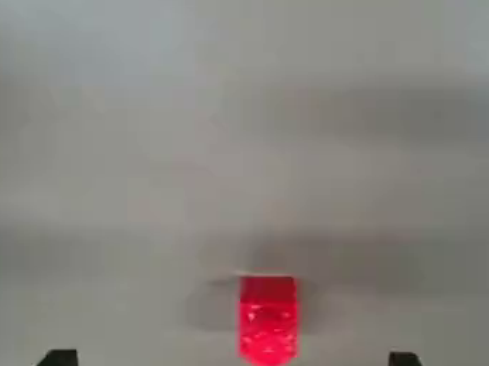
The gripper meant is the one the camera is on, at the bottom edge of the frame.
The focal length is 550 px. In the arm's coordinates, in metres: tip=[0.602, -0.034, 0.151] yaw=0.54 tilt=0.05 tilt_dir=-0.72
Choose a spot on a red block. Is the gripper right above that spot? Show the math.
Red block: pixel (267, 304)
Where the gripper would land: (251, 231)
Gap right in the picture ≈ 0.009 m
Gap up in the picture ≈ -0.032 m
Picture right, in the arm's axes = (cos(yaw), sin(yaw)) = (cos(0.54), sin(0.54)) = (0.858, 0.514)
Picture up, in the arm's axes = (-sin(yaw), cos(yaw)) = (-0.514, 0.858)
Move = gap right × picture right + gap up × picture up = 0.009 × (0.858, 0.514) + (-0.032) × (-0.514, 0.858) = (0.024, -0.023) m
Goal = tip + move = (0.602, -0.034) + (0.024, -0.023) = (0.626, -0.057) m
Distance to move = √(0.024² + (-0.023)²) = 0.033 m
Lined up (within 0.02 m)? 0.033 ≥ 0.02, so no
